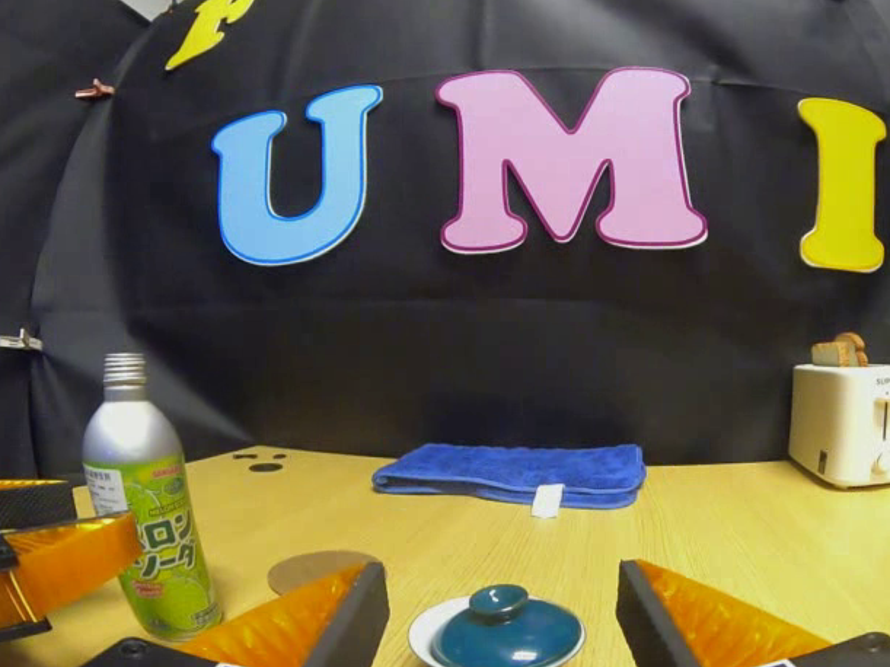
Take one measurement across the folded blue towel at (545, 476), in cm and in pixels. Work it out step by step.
Real size ≈ 36.3 cm
Opposite edges: (373, 476), (646, 476)
Size in pixels = 646 − 373 = 273 px
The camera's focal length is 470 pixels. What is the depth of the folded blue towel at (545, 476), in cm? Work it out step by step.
Distance = focal length × real size ÷ size in pixels = 470 × 36.3 ÷ 273 = 62.5 cm
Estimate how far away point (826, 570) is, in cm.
28.2
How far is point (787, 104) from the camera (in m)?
0.50
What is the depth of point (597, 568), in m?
0.36
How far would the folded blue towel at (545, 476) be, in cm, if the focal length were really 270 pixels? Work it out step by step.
Distance = focal length × real size ÷ size in pixels = 270 × 36.3 ÷ 273 = 35.9 cm
